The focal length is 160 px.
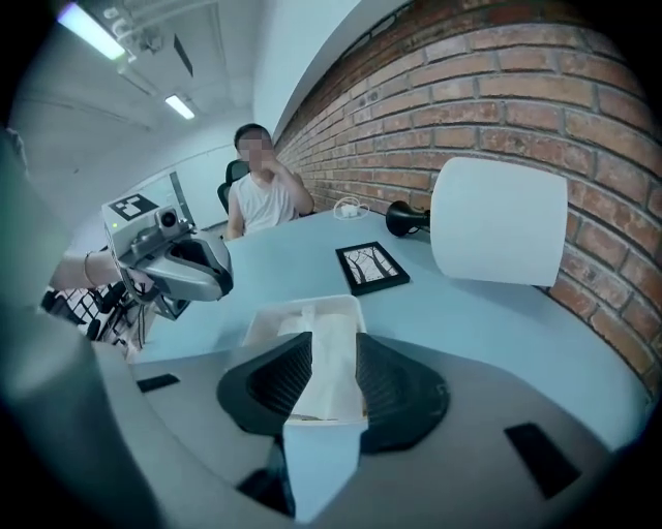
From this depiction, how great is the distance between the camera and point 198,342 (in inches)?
8.38

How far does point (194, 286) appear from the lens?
10.3 centimetres

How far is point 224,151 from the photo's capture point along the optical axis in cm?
314.4

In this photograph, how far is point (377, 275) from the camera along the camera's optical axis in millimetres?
289

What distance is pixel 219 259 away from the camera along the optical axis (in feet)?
0.42

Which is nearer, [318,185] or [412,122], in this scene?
[412,122]

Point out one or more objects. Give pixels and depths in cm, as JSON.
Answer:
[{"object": "white soft packet", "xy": [328, 358], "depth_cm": 16.6}, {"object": "white rectangular container", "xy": [272, 313], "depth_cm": 18.5}]

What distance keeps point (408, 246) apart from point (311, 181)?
1.07m

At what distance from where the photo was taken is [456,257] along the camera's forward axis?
0.616ft

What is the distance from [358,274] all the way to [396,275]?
7.3 centimetres

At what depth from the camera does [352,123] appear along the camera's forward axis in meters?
0.53

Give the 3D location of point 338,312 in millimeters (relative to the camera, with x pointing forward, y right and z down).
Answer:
(189, 10, 67)

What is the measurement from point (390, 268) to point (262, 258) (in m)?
0.35

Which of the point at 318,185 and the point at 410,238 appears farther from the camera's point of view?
the point at 318,185

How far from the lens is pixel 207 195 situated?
3.38 metres

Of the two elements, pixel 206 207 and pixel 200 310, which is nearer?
pixel 200 310

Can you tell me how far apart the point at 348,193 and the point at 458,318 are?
2.412ft

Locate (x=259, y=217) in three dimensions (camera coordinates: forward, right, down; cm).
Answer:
(83.6, -40.7, -23.8)
